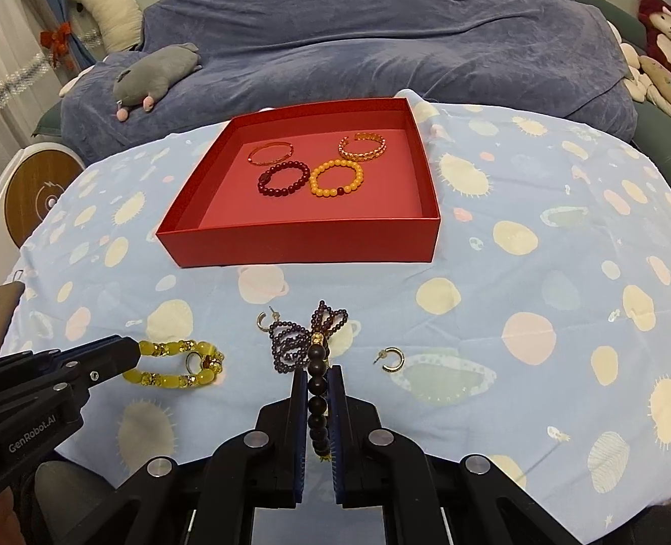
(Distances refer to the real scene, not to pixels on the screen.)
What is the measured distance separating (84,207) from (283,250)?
1.518 feet

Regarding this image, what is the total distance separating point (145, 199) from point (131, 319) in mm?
214

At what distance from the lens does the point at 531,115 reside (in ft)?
1.382

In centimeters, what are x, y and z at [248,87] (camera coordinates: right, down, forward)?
(-26.3, -59.2, 83.9)

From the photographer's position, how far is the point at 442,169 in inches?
12.12

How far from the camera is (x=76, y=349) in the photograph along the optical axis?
0.416ft

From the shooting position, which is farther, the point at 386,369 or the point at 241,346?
the point at 241,346

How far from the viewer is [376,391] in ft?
0.641

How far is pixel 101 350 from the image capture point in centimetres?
12.7

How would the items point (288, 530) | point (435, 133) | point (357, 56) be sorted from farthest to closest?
point (357, 56), point (435, 133), point (288, 530)

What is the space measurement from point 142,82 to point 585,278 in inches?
52.28

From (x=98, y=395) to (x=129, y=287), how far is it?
0.400ft

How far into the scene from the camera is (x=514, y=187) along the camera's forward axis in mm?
304

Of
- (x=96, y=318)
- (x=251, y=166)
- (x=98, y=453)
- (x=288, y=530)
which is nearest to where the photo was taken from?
(x=288, y=530)

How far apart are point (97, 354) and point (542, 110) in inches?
44.50

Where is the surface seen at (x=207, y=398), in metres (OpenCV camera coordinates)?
(-0.095, 0.092, 0.204)

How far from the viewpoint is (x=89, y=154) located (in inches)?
37.75

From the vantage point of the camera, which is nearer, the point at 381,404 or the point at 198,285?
the point at 381,404

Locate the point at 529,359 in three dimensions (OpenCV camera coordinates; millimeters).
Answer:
(143, 60, 190)

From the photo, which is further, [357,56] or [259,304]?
[357,56]

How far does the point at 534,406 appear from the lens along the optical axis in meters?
0.169

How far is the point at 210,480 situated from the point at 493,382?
0.193 meters

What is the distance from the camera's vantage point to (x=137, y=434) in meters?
0.188
